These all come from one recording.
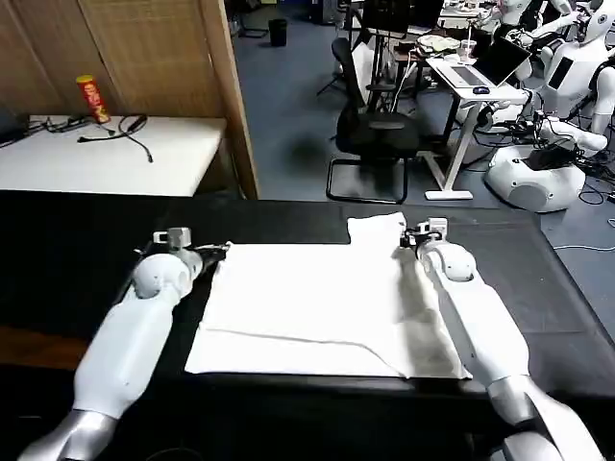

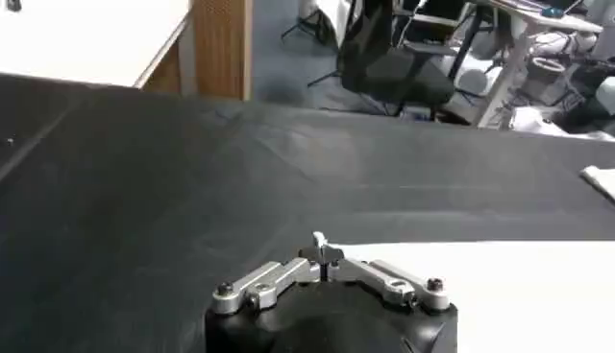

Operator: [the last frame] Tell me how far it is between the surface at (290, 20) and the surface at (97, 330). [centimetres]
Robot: approximately 389.9 centimetres
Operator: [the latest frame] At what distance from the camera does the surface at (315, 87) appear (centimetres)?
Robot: approximately 240.4 centimetres
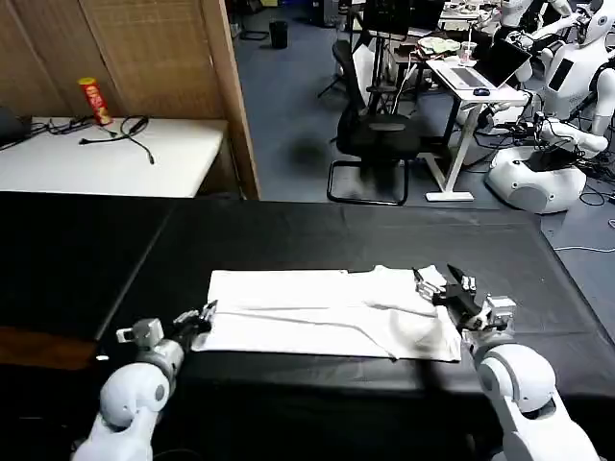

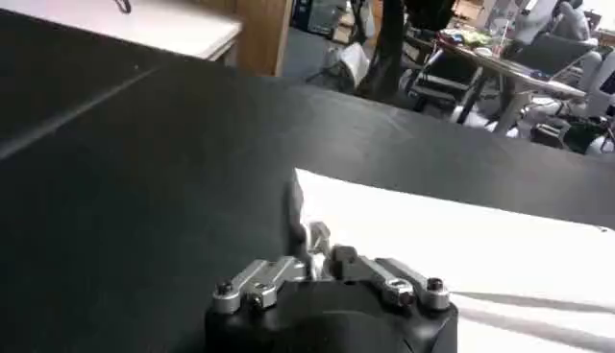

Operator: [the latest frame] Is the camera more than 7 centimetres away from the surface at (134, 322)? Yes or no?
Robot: yes
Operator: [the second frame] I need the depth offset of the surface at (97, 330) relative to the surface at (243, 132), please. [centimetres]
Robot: approximately -16.5 centimetres
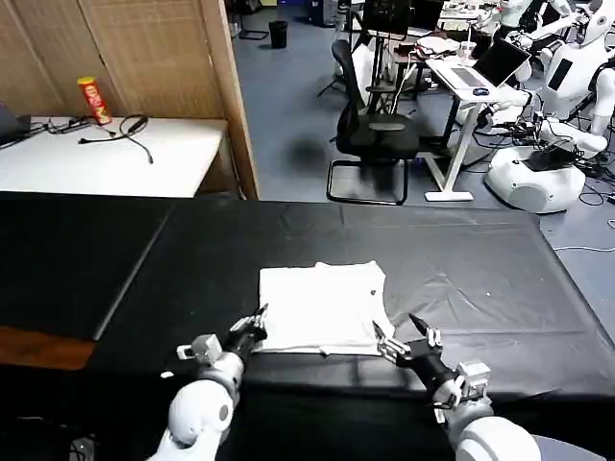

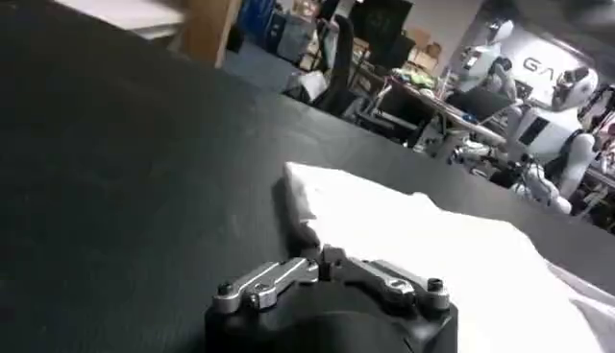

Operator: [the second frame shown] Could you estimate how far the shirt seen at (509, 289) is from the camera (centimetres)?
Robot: approximately 23.9 centimetres
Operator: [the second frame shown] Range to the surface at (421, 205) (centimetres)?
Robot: approximately 29.7 centimetres
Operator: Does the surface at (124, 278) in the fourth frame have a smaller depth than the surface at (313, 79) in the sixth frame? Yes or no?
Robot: yes
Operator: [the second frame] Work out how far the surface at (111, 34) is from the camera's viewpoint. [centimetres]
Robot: approximately 50.4 centimetres
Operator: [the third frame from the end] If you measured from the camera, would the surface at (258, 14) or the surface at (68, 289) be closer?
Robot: the surface at (68, 289)
